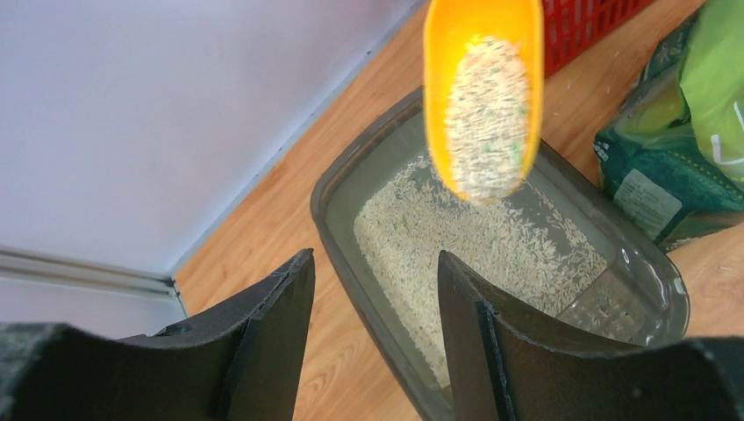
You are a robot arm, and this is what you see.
Operator: To turn away from the bag seen at (675,174), should the wrist camera pan right or left?
(A) left
(B) right
Robot: A
Operator: Would cropping away the left half of this picture keep the bag seen at (675,174) in view?
(A) yes
(B) no
Robot: A
